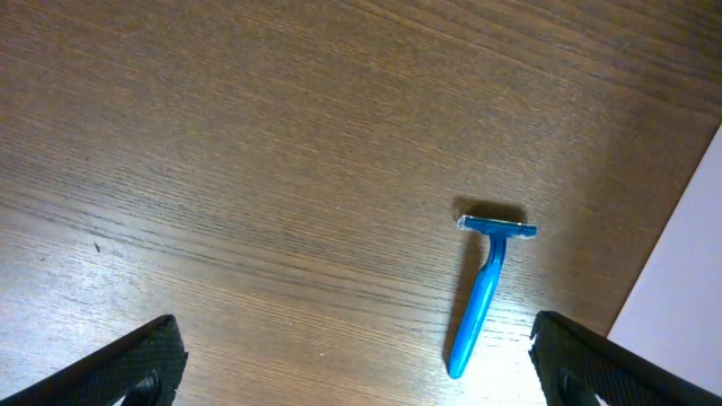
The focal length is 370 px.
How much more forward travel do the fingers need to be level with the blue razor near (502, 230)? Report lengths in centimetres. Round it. The blue razor near (502, 230): 11 cm.
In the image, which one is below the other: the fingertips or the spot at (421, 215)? The fingertips appear below the spot at (421, 215) in the image.
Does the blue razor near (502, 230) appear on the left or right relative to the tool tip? Right.
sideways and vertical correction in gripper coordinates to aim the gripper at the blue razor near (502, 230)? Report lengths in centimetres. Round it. The gripper should go 8 cm right and 3 cm down.
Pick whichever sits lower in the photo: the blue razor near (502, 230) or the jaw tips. In the photo, the jaw tips appear lower than the blue razor near (502, 230).
